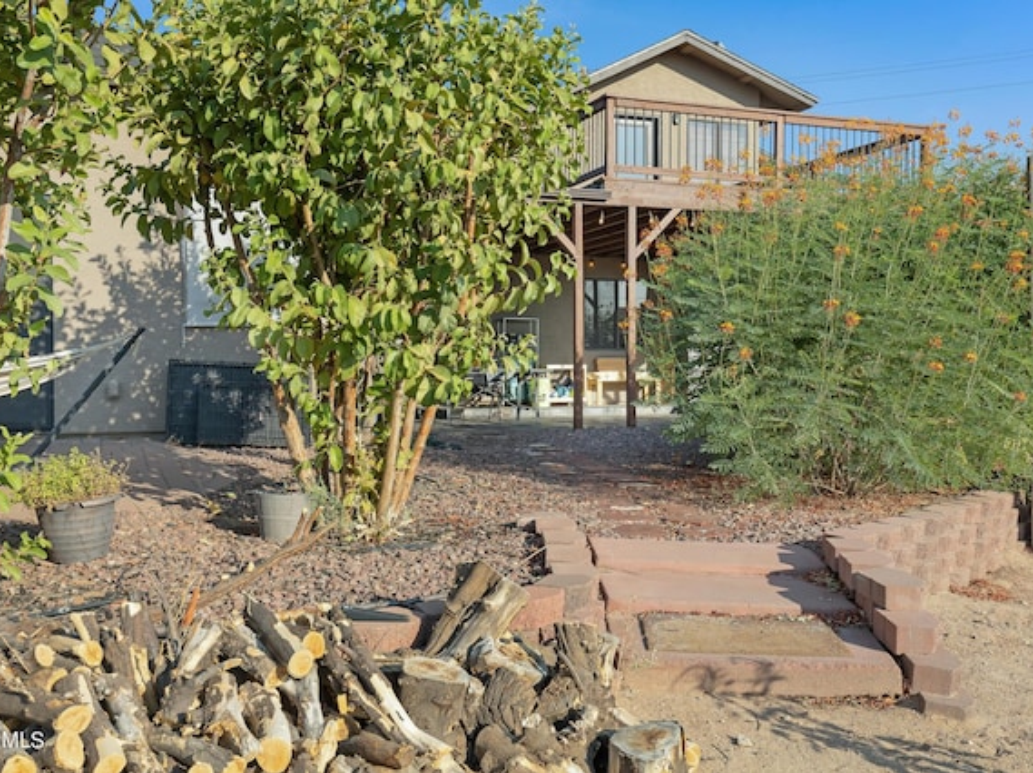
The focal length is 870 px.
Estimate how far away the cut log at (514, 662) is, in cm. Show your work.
Edges: (466, 657), (546, 673)
Physical size ~ 24.7 cm
Size in the image = sqrt((546 - 466)**2 + (673 - 657)**2) = 82 px
Distance = focal length * physical size / size in the image = 870 * 24.7 / 82 = 262.1 cm
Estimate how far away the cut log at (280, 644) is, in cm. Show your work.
Edges: (247, 601), (308, 674)
Physical size ~ 25.7 cm
Size in the image = sqrt((308 - 247)**2 + (674 - 601)**2) = 95 px
Distance = focal length * physical size / size in the image = 870 * 25.7 / 95 = 235.4 cm
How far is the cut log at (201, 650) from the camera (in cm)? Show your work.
Edges: (215, 621), (177, 678)
Physical size ~ 18.1 cm
Size in the image = sqrt((215 - 177)**2 + (678 - 621)**2) = 69 px
Distance = focal length * physical size / size in the image = 870 * 18.1 / 69 = 228.2 cm
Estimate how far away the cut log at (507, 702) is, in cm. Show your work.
Edges: (505, 668), (485, 726)
Physical size ~ 17.2 cm
Size in the image = sqrt((505 - 485)**2 + (726 - 668)**2) = 61 px
Distance = focal length * physical size / size in the image = 870 * 17.2 / 61 = 245.3 cm
